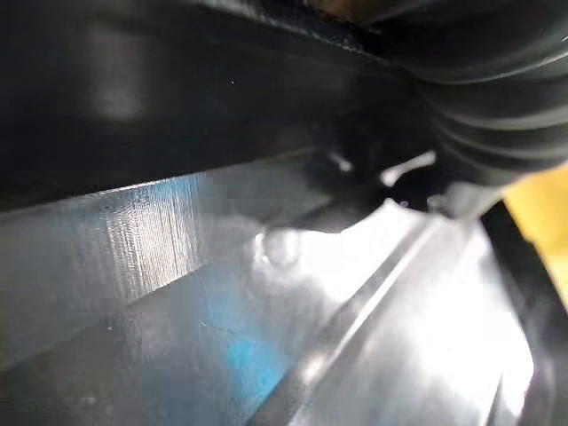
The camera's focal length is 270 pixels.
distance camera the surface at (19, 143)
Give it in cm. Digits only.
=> 6.8
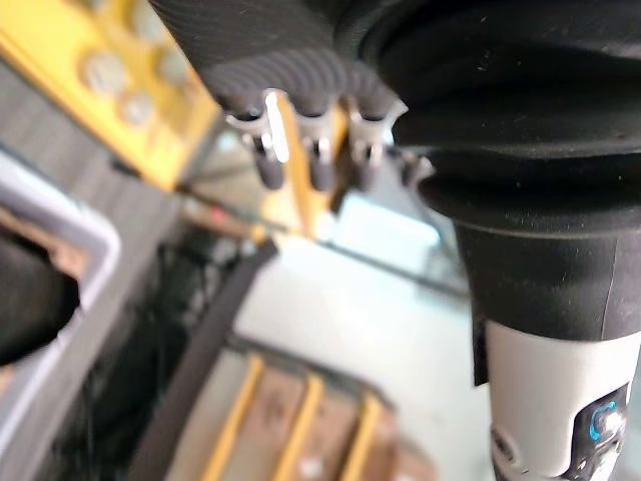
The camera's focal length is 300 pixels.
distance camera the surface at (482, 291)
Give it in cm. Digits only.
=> 7.8
